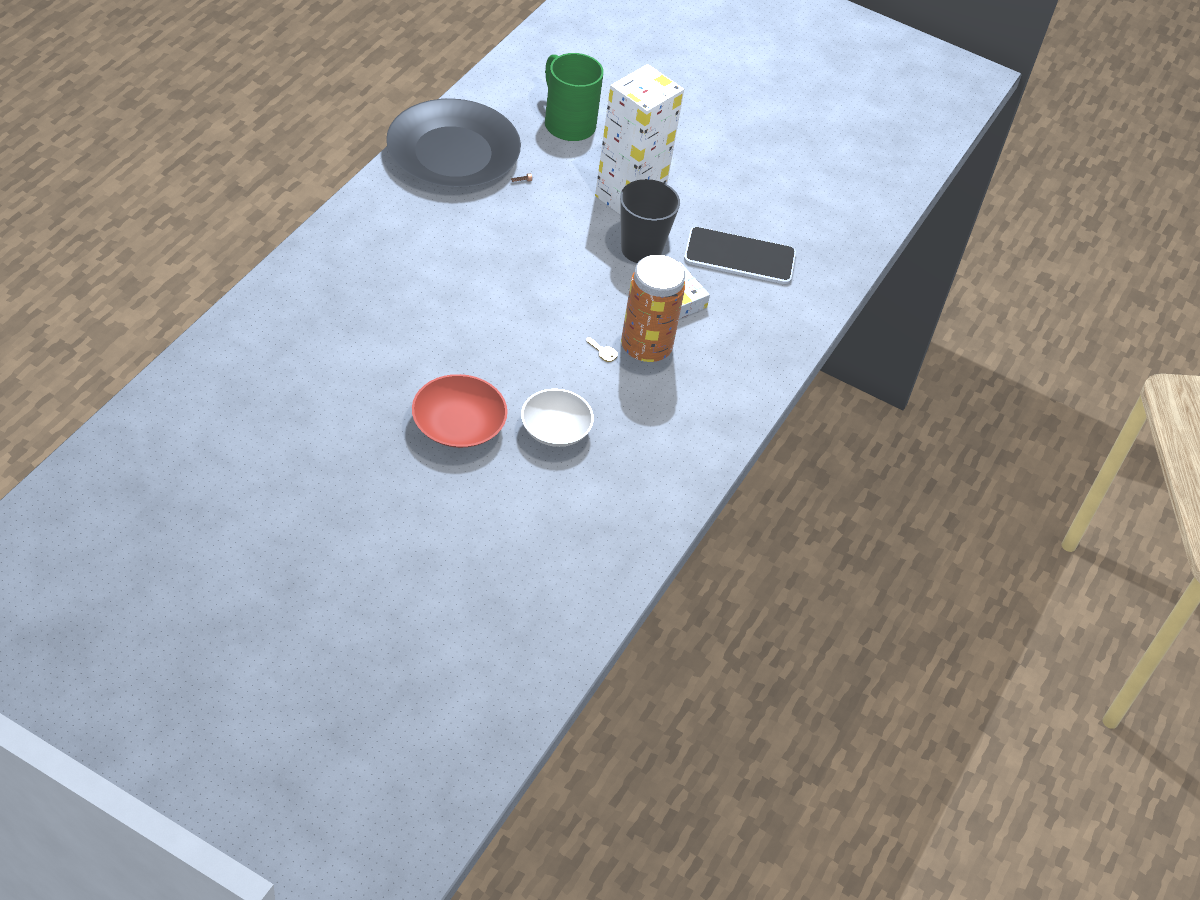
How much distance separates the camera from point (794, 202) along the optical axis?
8.125ft

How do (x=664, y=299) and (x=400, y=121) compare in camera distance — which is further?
(x=400, y=121)

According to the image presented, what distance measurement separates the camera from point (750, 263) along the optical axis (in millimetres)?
2372

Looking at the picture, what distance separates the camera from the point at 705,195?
2465 mm

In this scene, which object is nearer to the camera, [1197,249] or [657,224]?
[657,224]

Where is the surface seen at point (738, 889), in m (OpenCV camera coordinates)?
(0.219, 0.694, 2.672)

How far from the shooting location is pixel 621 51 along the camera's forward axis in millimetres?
2661

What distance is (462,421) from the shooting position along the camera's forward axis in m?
2.14

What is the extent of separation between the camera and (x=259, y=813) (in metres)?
1.77

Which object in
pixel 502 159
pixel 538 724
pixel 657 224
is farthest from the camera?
pixel 502 159

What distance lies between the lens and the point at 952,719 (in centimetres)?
291.7

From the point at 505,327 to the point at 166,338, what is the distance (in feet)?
4.11

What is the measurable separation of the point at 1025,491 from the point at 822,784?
31.48 inches

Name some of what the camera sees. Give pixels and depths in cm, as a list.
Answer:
- bowl [459,410]: 214.8 cm
- jar [653,308]: 215.7 cm

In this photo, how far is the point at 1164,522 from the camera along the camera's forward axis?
3.25 m

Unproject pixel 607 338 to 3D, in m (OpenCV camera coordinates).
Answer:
(0.010, -0.149, 2.261)

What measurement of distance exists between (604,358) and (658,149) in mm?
326

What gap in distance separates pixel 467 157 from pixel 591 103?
19.8cm
